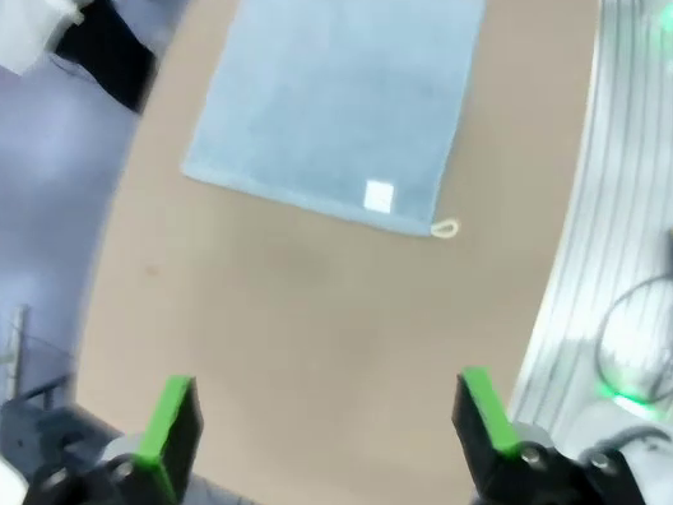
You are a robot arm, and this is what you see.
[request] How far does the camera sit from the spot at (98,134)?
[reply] It's about 1.713 meters away.
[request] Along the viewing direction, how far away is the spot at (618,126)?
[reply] It's roughly 0.612 meters from the lens.
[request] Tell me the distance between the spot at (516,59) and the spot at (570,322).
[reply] That's roughly 0.375 meters.
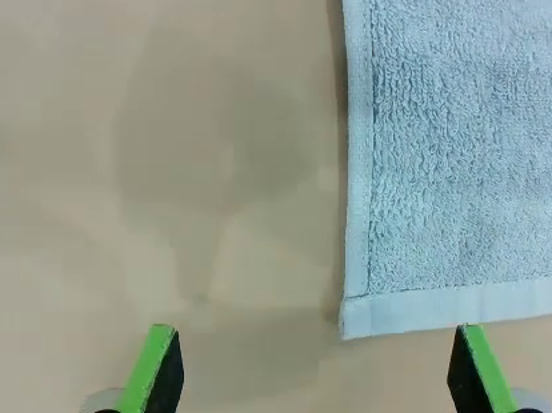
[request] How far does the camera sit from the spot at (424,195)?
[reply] It's about 0.152 meters away.
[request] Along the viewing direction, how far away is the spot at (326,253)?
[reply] It's roughly 0.159 meters from the lens.
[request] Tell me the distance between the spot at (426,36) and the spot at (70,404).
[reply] That's roughly 0.192 meters.
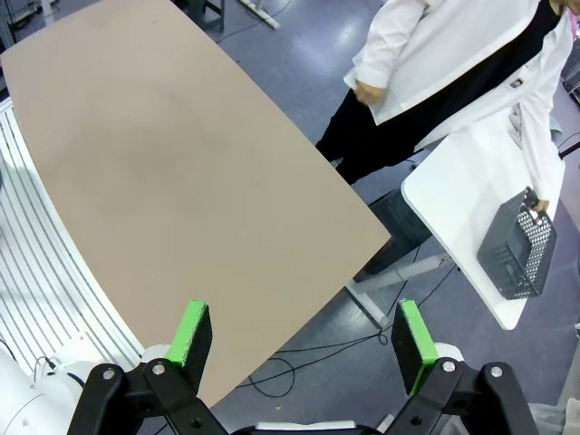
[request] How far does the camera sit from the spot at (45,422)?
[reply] It's about 0.269 meters away.
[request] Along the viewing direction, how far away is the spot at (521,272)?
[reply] It's roughly 0.746 meters from the lens.
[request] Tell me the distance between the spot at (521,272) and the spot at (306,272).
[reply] That's roughly 0.604 meters.
